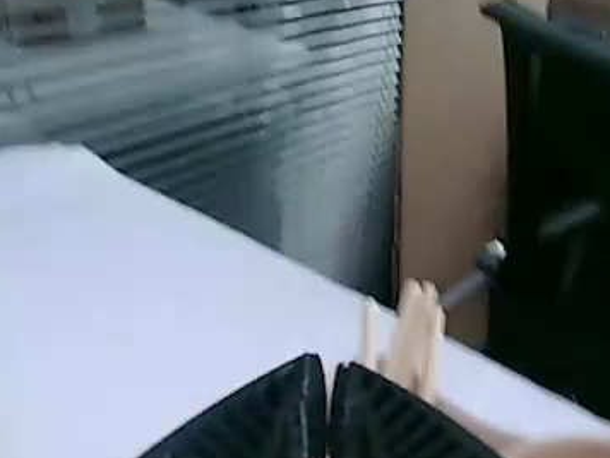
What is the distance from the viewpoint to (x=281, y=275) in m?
0.595

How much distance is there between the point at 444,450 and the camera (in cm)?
10.5

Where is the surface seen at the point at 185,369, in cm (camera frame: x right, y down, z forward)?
(-7.6, 9.0, 49.8)

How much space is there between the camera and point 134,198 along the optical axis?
0.681 m

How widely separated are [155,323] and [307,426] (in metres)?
0.428

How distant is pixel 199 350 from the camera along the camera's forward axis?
1.687 ft

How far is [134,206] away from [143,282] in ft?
0.361

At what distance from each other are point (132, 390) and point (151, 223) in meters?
0.195

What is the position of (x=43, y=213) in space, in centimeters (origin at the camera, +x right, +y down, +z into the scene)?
(-21.0, -1.2, 64.5)

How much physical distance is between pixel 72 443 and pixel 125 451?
30mm

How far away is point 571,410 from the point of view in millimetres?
488

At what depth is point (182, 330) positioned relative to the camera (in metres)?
0.531

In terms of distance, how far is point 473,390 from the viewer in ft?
1.631

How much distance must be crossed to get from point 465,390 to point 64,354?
0.258m

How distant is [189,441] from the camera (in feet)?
0.358

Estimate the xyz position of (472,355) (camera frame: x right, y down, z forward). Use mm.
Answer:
(116, 89, 529)

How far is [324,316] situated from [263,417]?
438mm

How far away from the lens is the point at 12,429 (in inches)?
17.61
